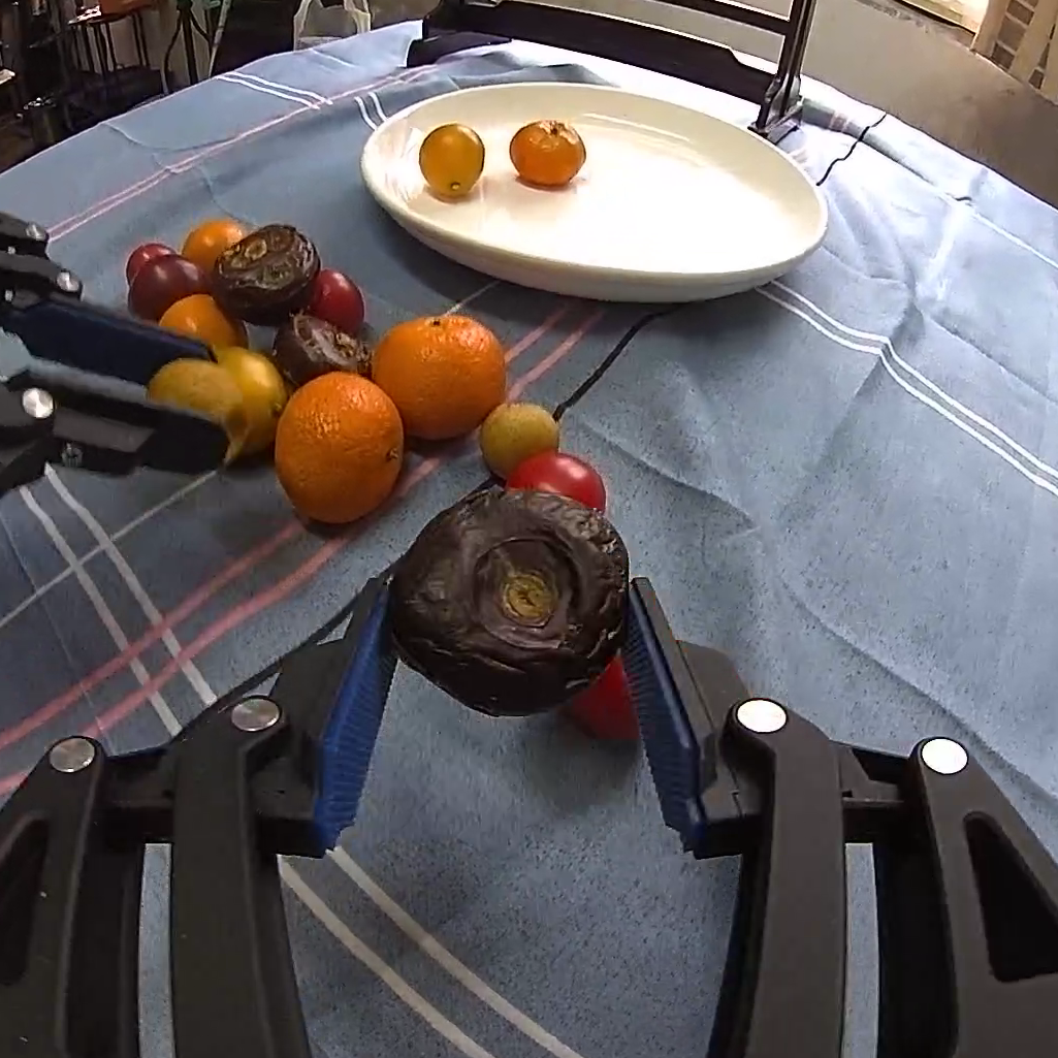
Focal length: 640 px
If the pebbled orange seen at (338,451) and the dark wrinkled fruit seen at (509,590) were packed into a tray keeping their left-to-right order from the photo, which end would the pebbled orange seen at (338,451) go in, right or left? Left
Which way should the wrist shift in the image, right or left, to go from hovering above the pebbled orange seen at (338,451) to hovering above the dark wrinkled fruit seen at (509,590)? Right
